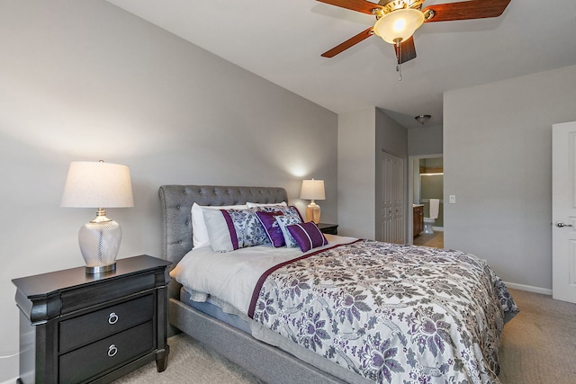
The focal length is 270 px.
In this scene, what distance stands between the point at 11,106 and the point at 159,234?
1275mm

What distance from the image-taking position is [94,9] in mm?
2002

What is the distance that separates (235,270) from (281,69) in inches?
95.0

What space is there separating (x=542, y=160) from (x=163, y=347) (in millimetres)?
4432

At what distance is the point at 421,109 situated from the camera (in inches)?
179

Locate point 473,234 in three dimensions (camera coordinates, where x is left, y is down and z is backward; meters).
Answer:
(-2.56, 0.58, -3.70)

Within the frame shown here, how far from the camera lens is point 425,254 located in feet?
6.63

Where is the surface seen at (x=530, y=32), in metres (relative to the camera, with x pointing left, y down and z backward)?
(-2.20, -1.45, -2.43)

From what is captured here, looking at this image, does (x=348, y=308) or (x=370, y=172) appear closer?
(x=348, y=308)

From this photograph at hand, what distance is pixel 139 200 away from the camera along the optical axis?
2223 millimetres

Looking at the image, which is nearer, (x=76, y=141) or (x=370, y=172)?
(x=76, y=141)

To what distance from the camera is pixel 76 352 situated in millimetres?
1451

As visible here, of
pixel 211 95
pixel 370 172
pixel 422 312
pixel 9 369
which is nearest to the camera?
pixel 422 312

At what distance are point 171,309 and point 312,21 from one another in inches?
106

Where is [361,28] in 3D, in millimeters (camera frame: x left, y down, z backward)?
(-657, -1466, -2396)

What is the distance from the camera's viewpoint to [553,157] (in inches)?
120

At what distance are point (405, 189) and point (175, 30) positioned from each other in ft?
17.2

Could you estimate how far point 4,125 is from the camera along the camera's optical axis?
5.33ft

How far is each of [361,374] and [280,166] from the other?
2.74 metres

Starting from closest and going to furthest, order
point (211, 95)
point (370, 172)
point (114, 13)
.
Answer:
point (114, 13), point (211, 95), point (370, 172)

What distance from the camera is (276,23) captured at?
2.30m

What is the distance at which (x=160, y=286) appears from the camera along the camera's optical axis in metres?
1.81

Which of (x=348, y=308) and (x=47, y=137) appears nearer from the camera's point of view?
(x=348, y=308)
